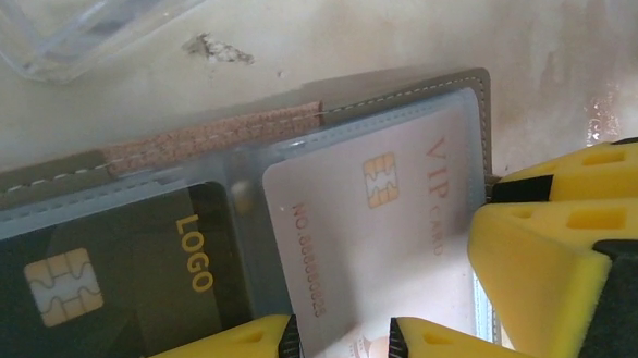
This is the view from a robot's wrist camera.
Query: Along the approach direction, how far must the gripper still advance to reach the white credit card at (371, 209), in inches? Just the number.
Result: 0.6
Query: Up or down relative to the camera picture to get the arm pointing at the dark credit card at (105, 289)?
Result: up
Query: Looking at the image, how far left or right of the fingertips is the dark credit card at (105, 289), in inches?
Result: left by 1.6
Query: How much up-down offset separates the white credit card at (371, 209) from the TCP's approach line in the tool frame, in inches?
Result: up by 0.9
